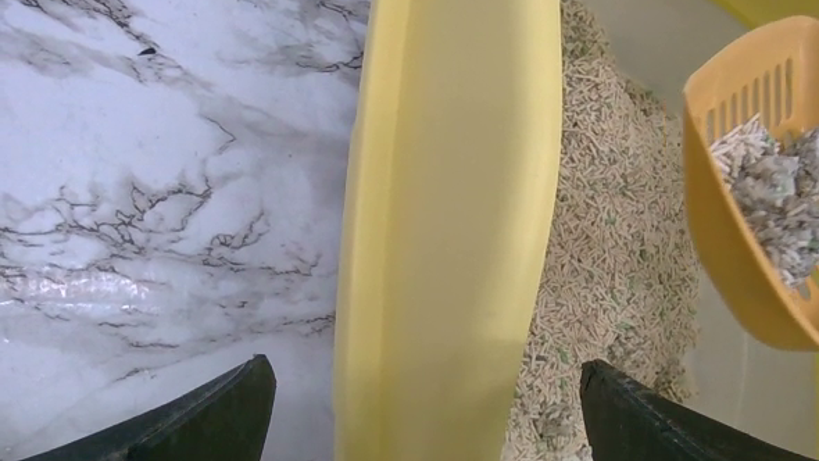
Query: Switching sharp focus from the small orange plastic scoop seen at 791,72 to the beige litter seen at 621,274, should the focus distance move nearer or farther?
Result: Farther
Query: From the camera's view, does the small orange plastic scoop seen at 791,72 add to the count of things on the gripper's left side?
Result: No
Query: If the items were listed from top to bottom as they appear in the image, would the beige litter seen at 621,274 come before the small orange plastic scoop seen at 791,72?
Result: No
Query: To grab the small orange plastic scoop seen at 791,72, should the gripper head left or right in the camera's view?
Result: Right
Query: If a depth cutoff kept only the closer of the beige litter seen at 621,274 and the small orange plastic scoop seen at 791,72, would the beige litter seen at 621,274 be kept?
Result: No
